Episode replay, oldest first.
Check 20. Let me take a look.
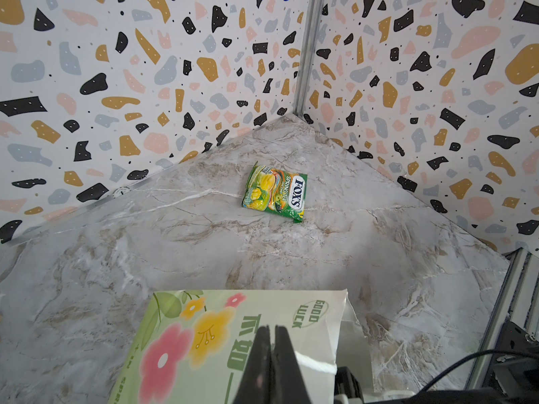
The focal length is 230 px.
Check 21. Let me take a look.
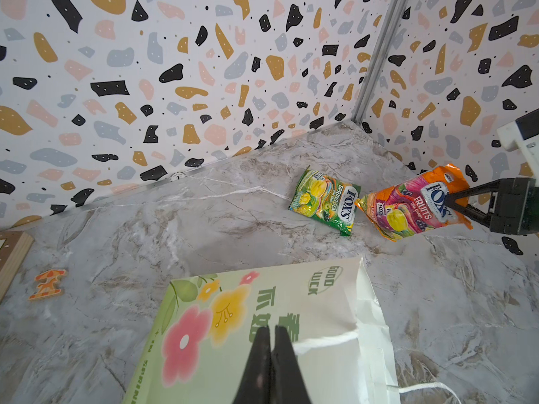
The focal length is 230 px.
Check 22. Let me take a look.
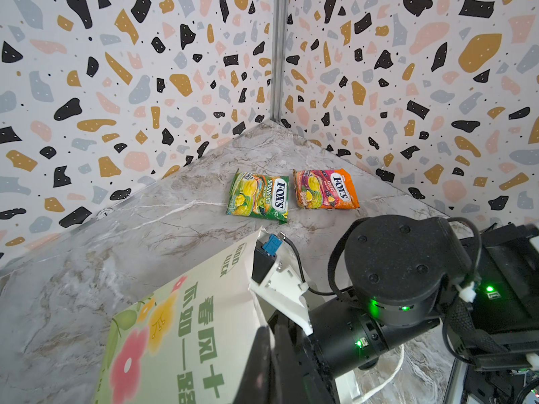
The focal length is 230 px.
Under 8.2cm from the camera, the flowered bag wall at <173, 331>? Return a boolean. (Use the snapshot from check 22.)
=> false
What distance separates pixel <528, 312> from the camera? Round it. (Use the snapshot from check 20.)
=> approximately 44cm
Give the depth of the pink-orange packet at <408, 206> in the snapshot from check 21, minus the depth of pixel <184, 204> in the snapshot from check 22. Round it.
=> -18cm
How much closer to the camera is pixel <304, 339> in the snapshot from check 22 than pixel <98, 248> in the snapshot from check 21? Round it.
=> 26cm
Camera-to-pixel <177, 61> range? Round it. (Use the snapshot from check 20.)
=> approximately 50cm
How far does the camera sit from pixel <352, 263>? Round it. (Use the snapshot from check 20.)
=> approximately 46cm
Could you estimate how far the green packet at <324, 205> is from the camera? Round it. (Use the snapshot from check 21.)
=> approximately 49cm
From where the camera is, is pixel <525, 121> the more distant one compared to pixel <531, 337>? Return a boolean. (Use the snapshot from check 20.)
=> true
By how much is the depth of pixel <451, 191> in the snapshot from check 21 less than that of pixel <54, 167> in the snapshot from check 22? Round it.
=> 11cm
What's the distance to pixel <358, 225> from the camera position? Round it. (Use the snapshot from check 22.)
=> approximately 16cm
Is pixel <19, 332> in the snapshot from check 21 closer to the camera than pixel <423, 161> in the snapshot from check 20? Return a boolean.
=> true
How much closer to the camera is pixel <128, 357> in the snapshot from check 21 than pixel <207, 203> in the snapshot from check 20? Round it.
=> 20cm
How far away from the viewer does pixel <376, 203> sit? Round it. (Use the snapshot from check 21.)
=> approximately 43cm
